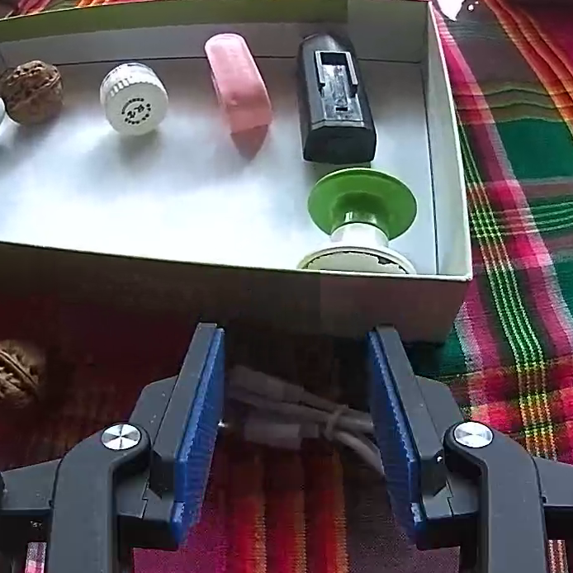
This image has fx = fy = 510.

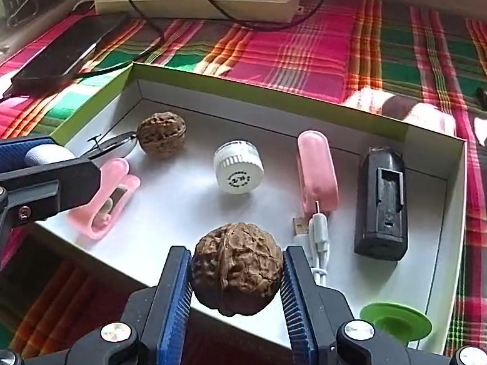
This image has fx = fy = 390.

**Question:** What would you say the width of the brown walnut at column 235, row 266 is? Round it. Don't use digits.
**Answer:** three centimetres

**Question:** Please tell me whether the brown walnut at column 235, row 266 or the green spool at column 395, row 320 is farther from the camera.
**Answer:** the green spool

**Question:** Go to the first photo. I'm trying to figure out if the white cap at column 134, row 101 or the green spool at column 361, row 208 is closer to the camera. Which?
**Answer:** the green spool

